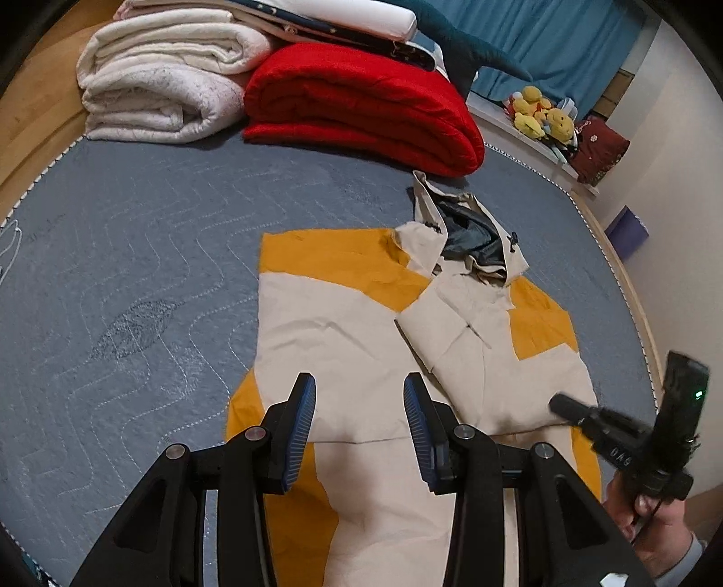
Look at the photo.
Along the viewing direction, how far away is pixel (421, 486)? ~25.7cm.
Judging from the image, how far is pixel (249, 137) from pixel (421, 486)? ~72.5cm.
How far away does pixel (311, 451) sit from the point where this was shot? ~25.7cm.
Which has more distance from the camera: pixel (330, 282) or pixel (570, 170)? Pixel (570, 170).
